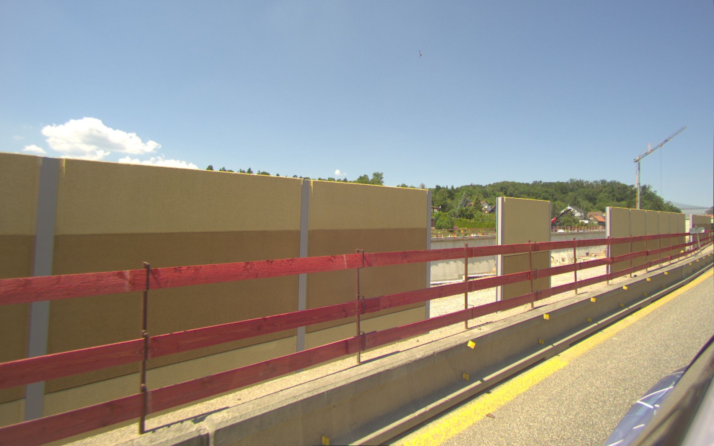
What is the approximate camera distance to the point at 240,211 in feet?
26.8

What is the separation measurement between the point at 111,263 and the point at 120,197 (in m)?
1.15

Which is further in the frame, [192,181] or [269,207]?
[269,207]

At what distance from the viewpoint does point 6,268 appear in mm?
5707

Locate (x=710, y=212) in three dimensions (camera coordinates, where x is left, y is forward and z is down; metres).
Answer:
(-53.72, 55.33, -0.89)

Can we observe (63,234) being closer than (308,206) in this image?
Yes

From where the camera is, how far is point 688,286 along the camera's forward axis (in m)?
8.63

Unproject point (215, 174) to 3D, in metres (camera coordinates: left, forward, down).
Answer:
(2.90, 7.82, -0.91)

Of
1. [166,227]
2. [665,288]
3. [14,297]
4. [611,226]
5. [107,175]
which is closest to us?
[14,297]

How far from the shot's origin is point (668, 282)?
324 inches

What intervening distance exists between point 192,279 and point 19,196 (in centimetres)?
303

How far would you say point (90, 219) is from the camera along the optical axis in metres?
6.45

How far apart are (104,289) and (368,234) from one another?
6.41 meters

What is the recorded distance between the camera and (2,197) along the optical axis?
18.7 ft

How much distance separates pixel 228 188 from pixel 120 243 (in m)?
2.29

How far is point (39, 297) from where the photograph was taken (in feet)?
19.6

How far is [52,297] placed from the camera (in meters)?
6.04

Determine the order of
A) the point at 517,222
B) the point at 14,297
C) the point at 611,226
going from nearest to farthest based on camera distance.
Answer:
1. the point at 14,297
2. the point at 517,222
3. the point at 611,226

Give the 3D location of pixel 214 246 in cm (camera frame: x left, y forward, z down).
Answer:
(291, 781, 56)

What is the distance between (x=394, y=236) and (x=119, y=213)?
7.21m

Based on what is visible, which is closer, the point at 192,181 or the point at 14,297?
the point at 14,297

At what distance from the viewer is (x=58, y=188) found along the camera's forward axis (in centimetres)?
618

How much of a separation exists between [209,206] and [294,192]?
2.09 m
